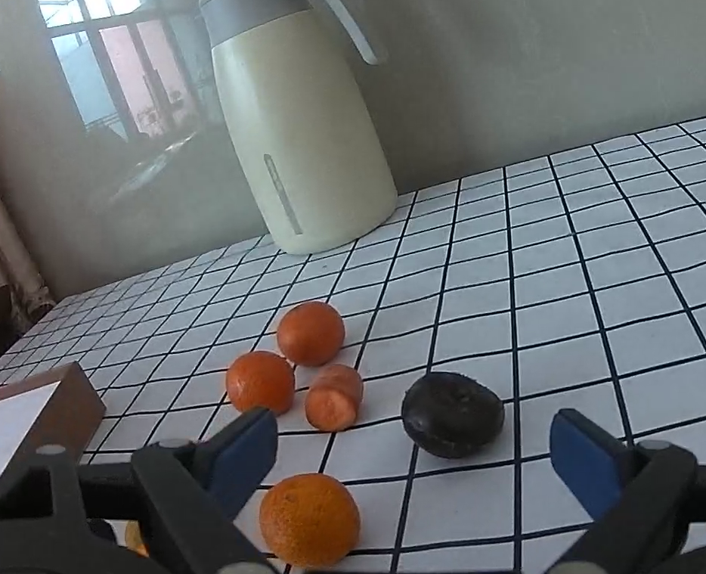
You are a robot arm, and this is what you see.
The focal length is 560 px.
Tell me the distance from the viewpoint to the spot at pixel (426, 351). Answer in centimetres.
32.1
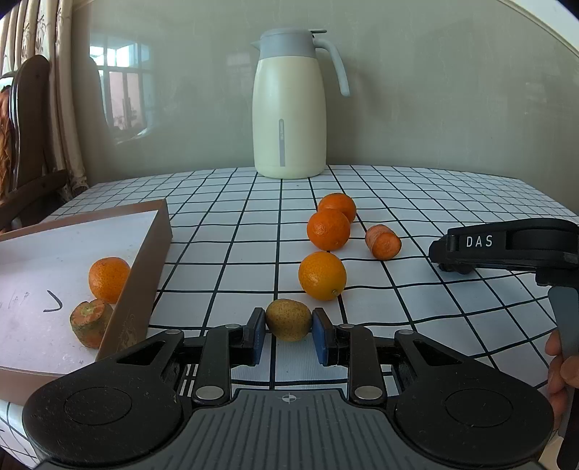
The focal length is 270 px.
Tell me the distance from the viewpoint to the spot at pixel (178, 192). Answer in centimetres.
42.6
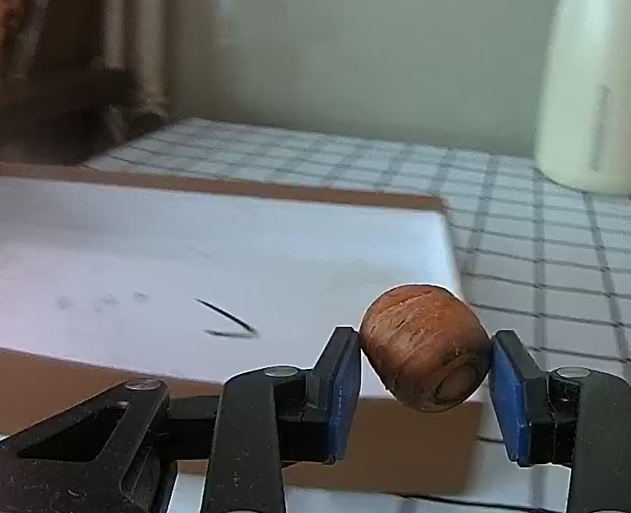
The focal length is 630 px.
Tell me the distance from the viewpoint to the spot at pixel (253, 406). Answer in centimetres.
9.5
